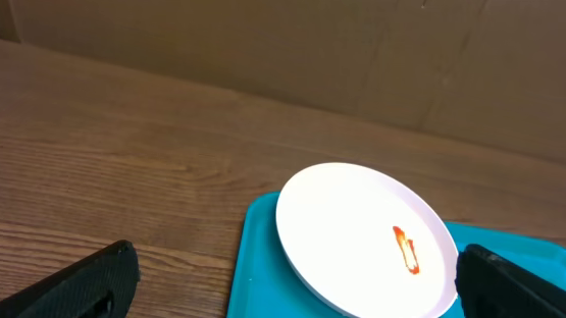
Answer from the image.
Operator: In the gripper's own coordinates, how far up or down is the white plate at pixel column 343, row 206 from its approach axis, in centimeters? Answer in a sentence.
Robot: The up/down move of the end effector in its own frame that lines it up with the white plate at pixel column 343, row 206 is 15.5 cm down.
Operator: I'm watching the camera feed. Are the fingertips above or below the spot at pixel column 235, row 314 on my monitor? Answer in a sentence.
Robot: The fingertips appear above the spot at pixel column 235, row 314 in the photo.
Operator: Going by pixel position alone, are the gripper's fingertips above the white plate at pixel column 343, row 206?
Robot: No.
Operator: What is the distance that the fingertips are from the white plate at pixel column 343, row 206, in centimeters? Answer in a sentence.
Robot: The white plate sits 28.2 cm from the gripper's fingertips.
